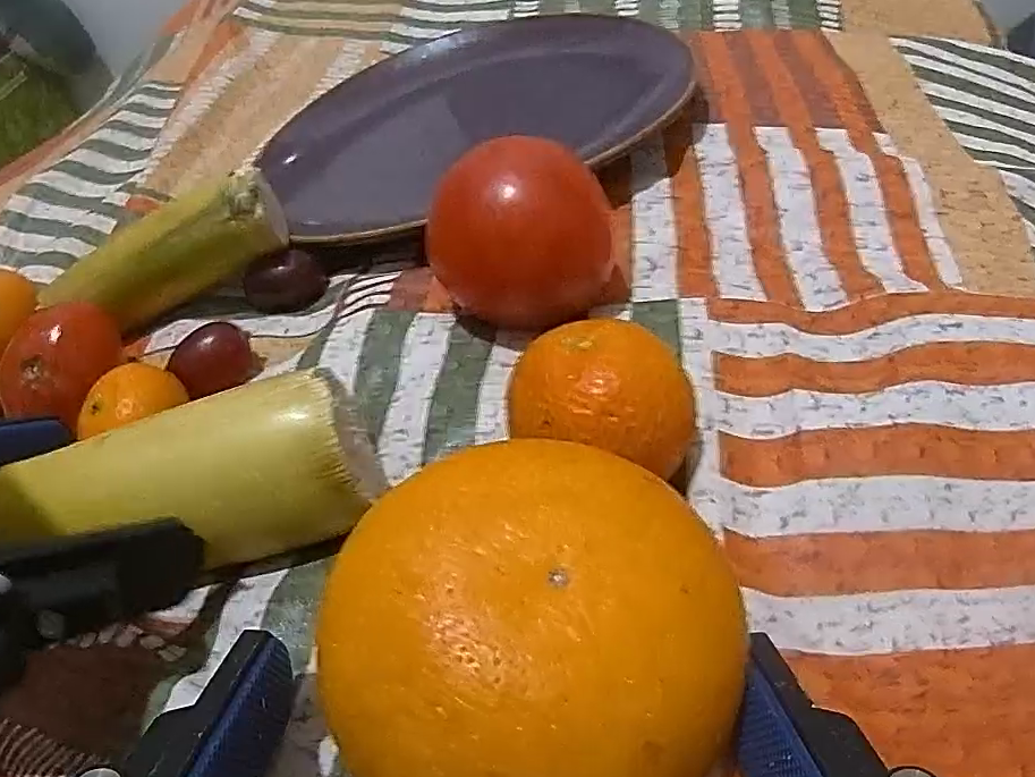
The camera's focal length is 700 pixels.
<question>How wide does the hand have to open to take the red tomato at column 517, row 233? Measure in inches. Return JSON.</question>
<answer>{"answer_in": 1.7}</answer>
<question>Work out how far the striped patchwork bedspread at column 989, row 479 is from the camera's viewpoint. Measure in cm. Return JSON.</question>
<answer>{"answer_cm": 12.1}</answer>
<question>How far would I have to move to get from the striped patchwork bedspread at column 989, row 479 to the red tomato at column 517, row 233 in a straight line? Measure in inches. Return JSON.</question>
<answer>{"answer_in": 4.6}</answer>
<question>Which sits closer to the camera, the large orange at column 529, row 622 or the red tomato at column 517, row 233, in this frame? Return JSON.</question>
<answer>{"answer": "large orange"}</answer>
